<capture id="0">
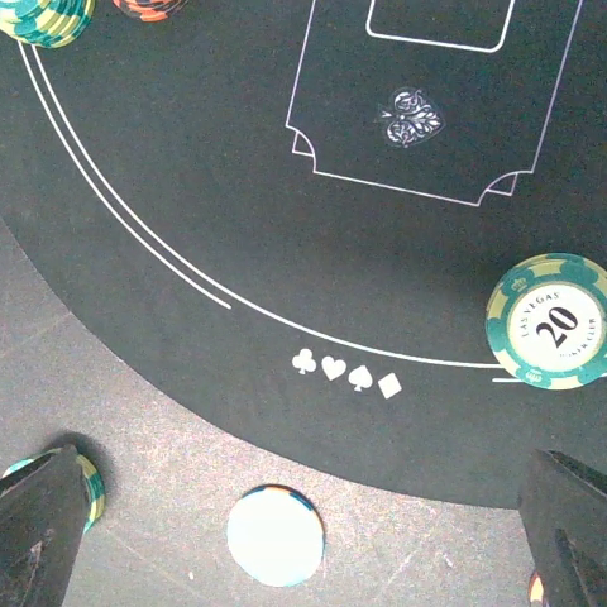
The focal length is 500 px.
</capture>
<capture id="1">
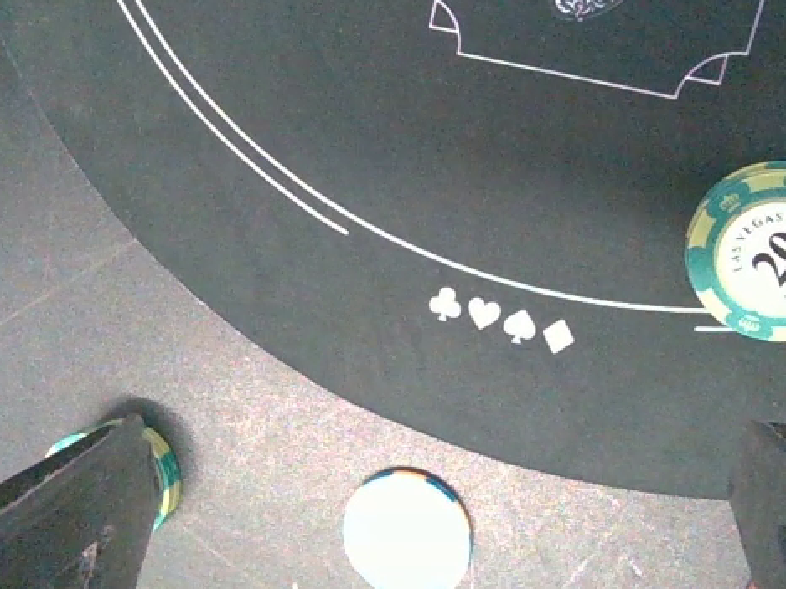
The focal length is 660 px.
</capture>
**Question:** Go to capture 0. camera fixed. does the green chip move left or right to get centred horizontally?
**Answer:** Left.

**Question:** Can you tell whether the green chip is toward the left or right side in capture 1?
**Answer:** Right.

